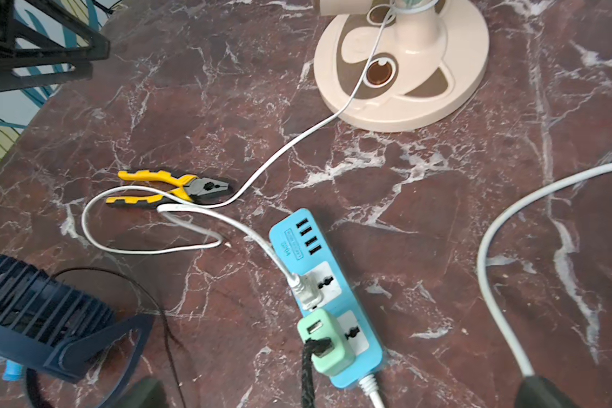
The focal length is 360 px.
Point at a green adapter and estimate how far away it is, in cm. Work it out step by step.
Location: (317, 325)
Endpoints: (311, 312), (339, 372)
Size in pixels = sqrt((339 - 311)^2 + (372 - 312)^2) = 66 px
Actual size: about 4.7 cm
Distance from the camera = focal length * actual size / size in pixels = 360 * 4.7 / 66 = 25.6 cm
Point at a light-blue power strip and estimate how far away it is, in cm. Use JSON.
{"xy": [296, 235], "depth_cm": 36.8}
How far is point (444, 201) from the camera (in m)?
0.38
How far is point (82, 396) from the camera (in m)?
0.38
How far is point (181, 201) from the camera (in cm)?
45.3
